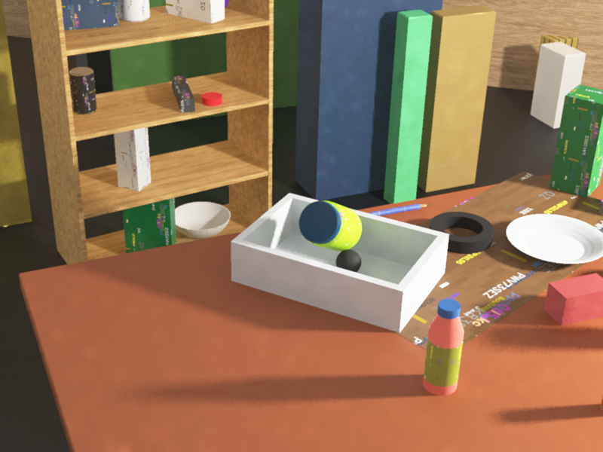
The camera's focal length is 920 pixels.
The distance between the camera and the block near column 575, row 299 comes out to 4.7 feet.
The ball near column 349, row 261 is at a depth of 5.0 feet.
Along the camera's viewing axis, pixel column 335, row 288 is 4.7 feet out.
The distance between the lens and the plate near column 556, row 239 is 5.5 feet.
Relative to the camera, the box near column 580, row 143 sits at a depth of 5.9 feet.
